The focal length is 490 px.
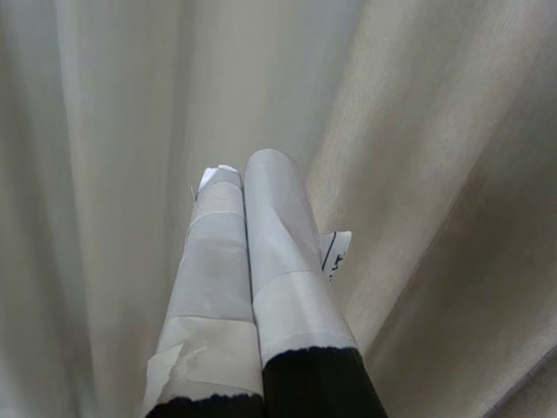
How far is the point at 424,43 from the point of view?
0.239 m

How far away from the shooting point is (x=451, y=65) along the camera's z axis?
0.243 meters

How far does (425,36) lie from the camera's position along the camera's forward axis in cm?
23.7

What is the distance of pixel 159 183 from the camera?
0.963 feet

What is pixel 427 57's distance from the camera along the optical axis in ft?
0.795

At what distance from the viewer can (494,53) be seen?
0.785 feet
